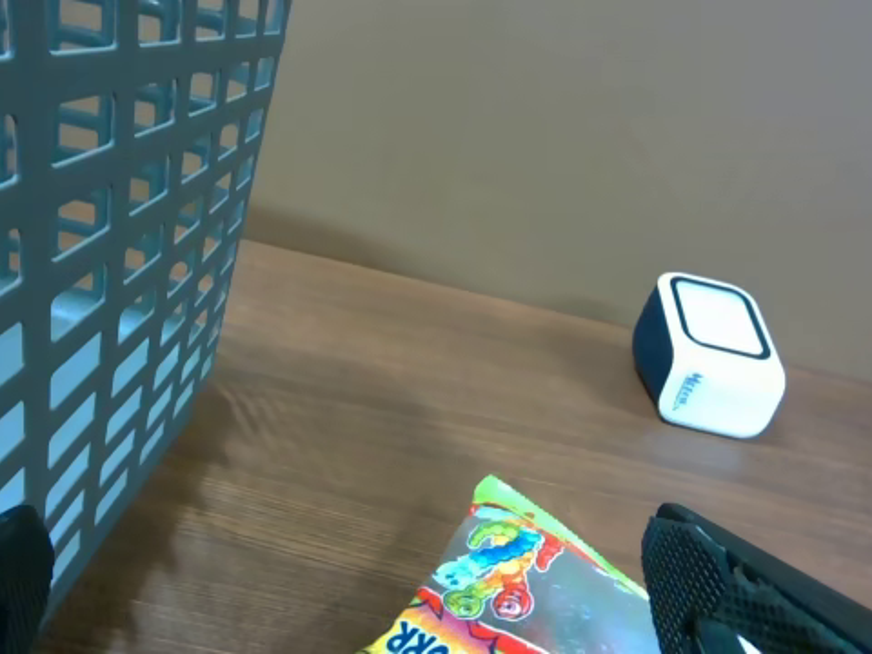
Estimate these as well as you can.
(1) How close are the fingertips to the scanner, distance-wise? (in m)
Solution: Approx. 0.448 meters.
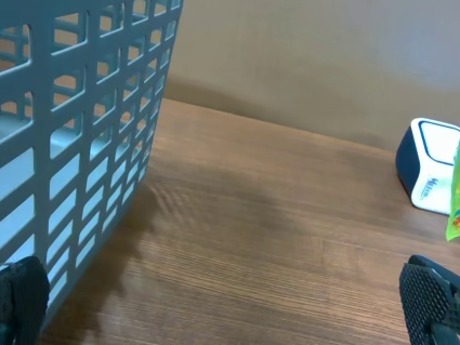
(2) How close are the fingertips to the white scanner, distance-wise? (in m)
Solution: Approx. 0.441 meters.
